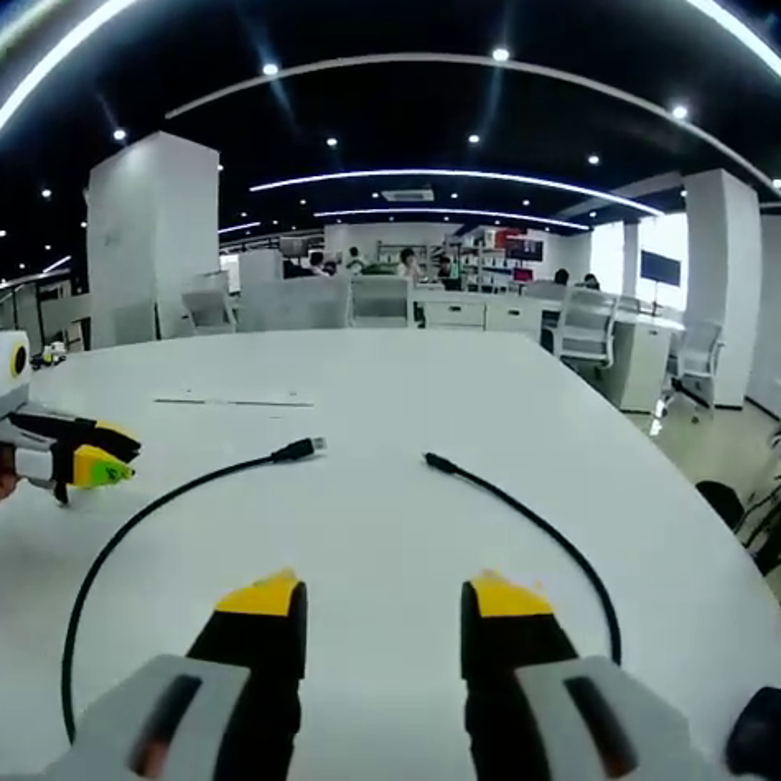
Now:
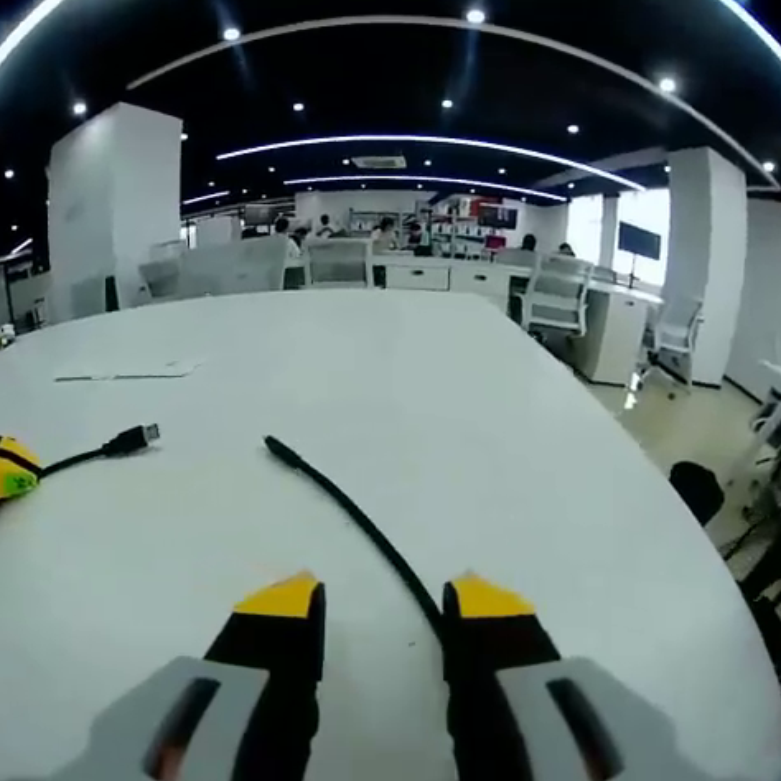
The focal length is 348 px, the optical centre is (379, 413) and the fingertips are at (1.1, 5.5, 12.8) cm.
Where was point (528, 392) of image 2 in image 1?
[565, 420]
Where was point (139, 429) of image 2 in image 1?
[306, 440]
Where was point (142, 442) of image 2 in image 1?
[310, 451]
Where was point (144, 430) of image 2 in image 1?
[312, 442]
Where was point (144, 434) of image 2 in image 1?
[312, 444]
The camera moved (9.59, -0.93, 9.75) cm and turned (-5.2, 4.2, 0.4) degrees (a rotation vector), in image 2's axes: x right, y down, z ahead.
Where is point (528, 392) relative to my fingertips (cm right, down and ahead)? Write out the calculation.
In image 1: (565, 420)
Lens distortion: too large to triangulate
Depth by eye ≈ 32.0 cm
Right of the camera ≈ 14.6 cm
Down from the camera ≈ -2.0 cm
Offset = (right, down, depth) - fingertips = (14.6, -2.0, 32.0) - (1.1, 5.5, 12.8) = (13.5, -7.5, 19.2) cm
Between the fingers? no
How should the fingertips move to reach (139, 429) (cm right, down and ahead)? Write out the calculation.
In image 1: (306, 440)
Lens distortion: too large to triangulate
Depth by eye ≈ 21.9 cm
Right of the camera ≈ -18.3 cm
Down from the camera ≈ 1.2 cm
Offset = (right, down, depth) - fingertips = (-18.3, 1.2, 21.9) - (1.1, 5.5, 12.8) = (-19.4, -4.3, 9.1) cm
Between the fingers? no
